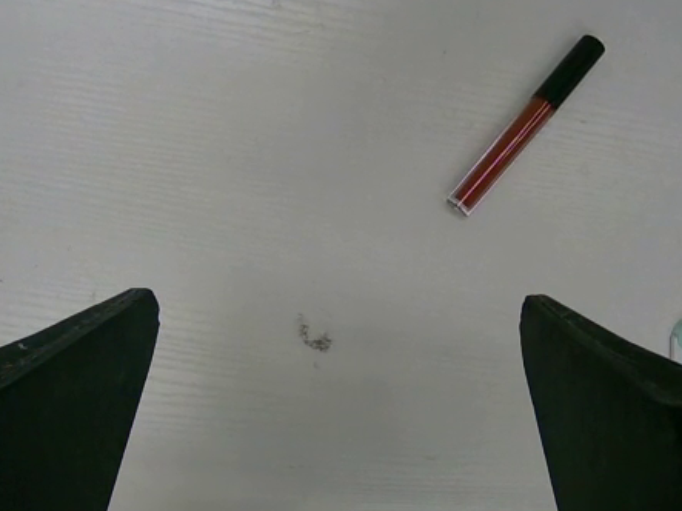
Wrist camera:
Operator: How far does pixel (428,20) sit from pixel (260,357)? Measure in mm. No need to be exact. Spell it out.
Robot: One hundred seventy-eight millimetres
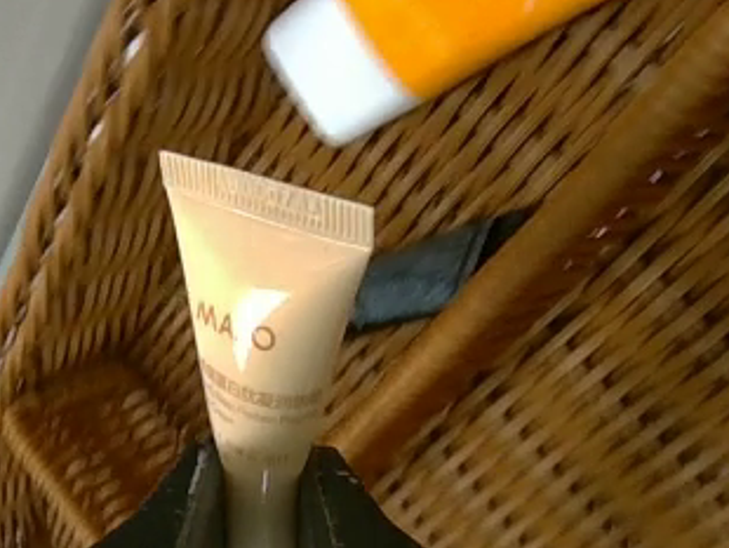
Operator: How far does pixel (523,125) sit from pixel (640,224)? Measure in mm. No need to be exact. Spell it out.
Robot: Thirty-four millimetres
